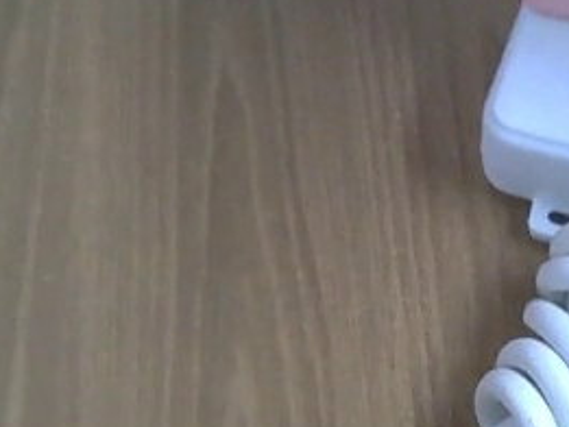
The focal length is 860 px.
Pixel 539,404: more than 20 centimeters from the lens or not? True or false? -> false
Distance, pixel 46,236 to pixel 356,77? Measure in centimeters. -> 9.0 centimeters
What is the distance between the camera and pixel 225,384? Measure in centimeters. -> 20.1 centimeters
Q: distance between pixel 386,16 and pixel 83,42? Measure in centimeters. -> 8.6 centimeters
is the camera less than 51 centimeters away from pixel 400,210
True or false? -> true
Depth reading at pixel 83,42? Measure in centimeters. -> 25.2 centimeters
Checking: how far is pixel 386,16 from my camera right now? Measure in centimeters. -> 23.2 centimeters
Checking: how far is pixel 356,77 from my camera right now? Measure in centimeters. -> 22.7 centimeters
